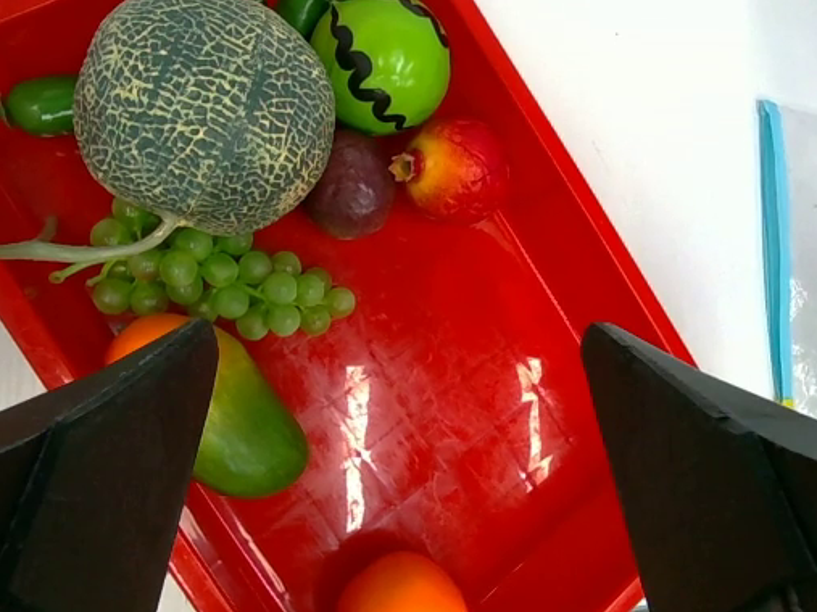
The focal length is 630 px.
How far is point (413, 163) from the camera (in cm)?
35.3
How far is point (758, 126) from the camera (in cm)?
51.6
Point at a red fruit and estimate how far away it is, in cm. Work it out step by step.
Pixel: (452, 169)
Opposite edges: (424, 126), (486, 215)
Apparent span = sqrt((486 - 424)**2 + (215 - 126)**2) = 108 px
Physical span ~ 6.3 cm
Distance = focal length * physical span / apparent span = 630 * 6.3 / 108 = 36.8 cm
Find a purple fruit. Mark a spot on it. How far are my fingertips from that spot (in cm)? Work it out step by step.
Where the fingertips would meet: at (403, 338), depth ~ 14.9 cm
Purple fruit: at (353, 184), depth ~ 34.8 cm
Ahead = object depth - fingertip depth = 34.8 - 14.9 = 19.9 cm
Right of the fingertips ~ -3.0 cm
Down from the fingertips ~ -6.0 cm
Total distance = sqrt(ahead**2 + right**2 + down**2) = sqrt(19.9**2 + (-3.0)**2 + (-6.0)**2) = 21.0 cm
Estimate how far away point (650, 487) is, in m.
0.11
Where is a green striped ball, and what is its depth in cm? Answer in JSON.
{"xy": [381, 58], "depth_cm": 33.3}
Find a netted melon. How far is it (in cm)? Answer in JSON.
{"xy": [205, 107], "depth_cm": 24.7}
